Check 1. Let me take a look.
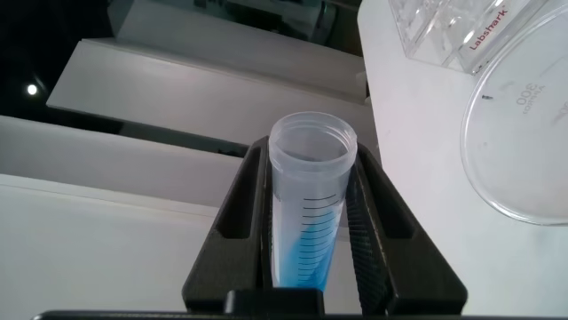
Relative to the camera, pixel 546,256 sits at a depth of 7.1 inches.
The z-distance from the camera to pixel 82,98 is 54.7 inches.
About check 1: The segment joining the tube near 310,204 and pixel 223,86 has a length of 61.0 inches.
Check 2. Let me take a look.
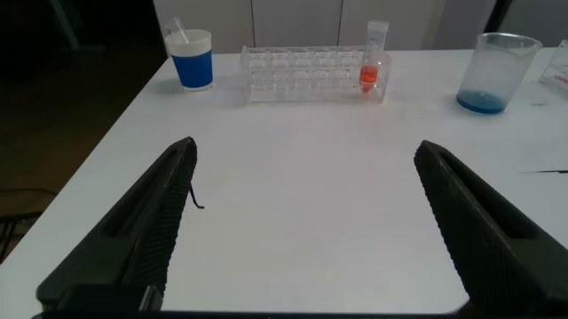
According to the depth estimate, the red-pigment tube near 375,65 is 17.7 inches from the camera.
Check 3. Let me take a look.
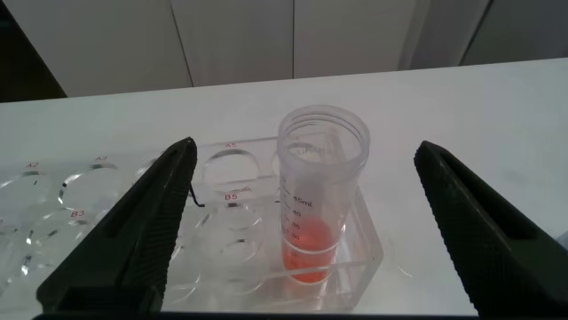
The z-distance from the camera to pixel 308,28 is 37.5 inches.
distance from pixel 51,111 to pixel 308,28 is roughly 32.5 inches
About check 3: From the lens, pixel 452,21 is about 36.1 inches away.
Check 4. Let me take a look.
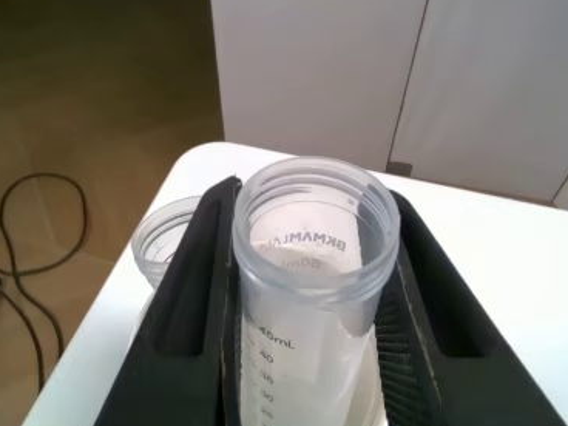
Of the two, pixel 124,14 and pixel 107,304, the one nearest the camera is pixel 107,304.
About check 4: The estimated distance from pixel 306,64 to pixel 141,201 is 21.7 inches.
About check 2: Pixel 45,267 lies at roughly 10.6 inches from the camera.
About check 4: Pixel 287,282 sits 3.5 inches from the camera.
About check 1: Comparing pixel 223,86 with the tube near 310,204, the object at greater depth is pixel 223,86.
